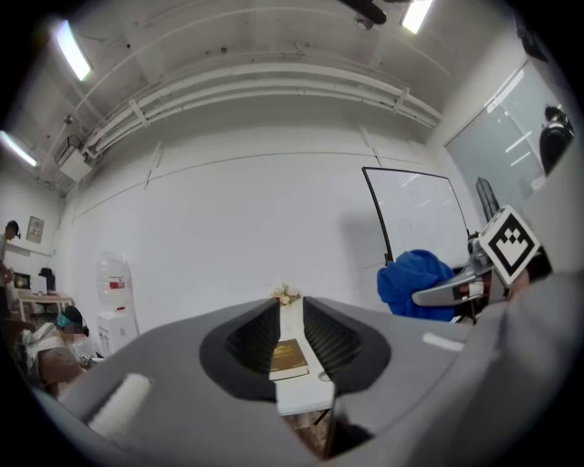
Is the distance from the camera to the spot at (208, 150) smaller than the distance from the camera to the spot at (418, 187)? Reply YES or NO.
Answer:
NO
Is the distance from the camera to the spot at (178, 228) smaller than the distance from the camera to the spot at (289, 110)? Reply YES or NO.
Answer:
YES
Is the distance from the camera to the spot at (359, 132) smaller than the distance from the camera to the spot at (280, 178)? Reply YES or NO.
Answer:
NO
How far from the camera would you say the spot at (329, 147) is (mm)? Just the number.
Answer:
1249
